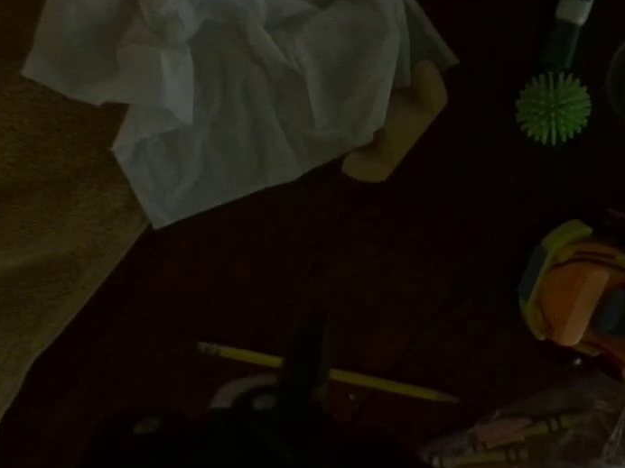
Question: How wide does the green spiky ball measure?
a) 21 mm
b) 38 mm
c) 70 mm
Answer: b)

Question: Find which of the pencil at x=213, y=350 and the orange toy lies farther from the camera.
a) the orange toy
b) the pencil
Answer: b)

